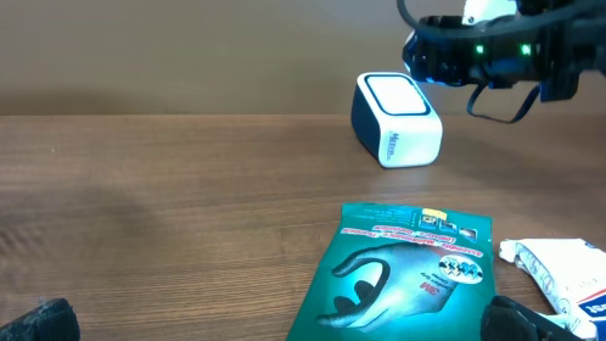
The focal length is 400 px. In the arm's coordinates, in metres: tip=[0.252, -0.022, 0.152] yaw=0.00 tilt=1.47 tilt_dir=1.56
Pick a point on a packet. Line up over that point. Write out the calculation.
Packet: at (385, 337)
Going straight down, the gripper lands: below the picture
Error right in the picture ≈ 0.079 m
Error up in the picture ≈ 0.102 m
Picture right, in the arm's axes = (cos(yaw), sin(yaw)) = (cos(0.00), sin(0.00)) = (1.000, 0.000)
Picture up, in the arm's axes = (-sin(yaw), cos(yaw)) = (0.000, 1.000)
Move = error right · picture right + error up · picture up = 0.079 · (1.000, 0.000) + 0.102 · (0.000, 1.000) = (0.079, 0.102) m
Goal = tip + move = (0.252, -0.022) + (0.079, 0.102) = (0.331, 0.080) m
Distance to move = √(0.079² + 0.102²) = 0.129 m
Lined up before the move (within 0.02 m)? 0.129 ≥ 0.02, so no
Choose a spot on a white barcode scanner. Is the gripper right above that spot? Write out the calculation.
White barcode scanner: at (396, 122)
Going straight down, the gripper lands: below the picture
Error right in the picture ≈ 0.146 m
Error up in the picture ≈ 0.380 m
Picture right, in the arm's axes = (cos(yaw), sin(yaw)) = (cos(0.00), sin(0.00)) = (1.000, 0.000)
Picture up, in the arm's axes = (-sin(yaw), cos(yaw)) = (0.000, 1.000)
Move = error right · picture right + error up · picture up = 0.146 · (1.000, 0.000) + 0.380 · (0.000, 1.000) = (0.146, 0.380) m
Goal = tip + move = (0.252, -0.022) + (0.146, 0.380) = (0.398, 0.358) m
Distance to move = √(0.146² + 0.380²) = 0.407 m
Lined up (within 0.02 m)? 0.407 ≥ 0.02, so no
